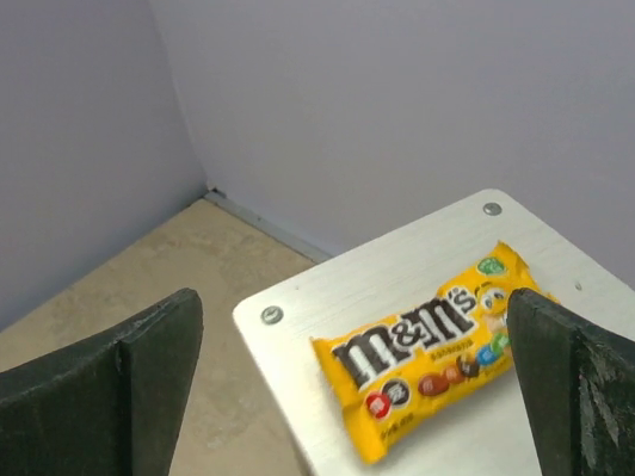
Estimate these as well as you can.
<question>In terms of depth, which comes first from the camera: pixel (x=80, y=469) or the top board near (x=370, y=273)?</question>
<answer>pixel (x=80, y=469)</answer>
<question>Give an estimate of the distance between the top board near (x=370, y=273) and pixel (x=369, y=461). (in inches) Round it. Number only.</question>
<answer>4</answer>
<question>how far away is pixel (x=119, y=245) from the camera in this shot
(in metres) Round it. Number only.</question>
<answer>0.92</answer>
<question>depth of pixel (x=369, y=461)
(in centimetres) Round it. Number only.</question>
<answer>22</answer>
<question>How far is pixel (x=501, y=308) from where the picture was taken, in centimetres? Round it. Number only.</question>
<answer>25</answer>
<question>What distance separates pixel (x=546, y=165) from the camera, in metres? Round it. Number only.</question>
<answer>0.47</answer>
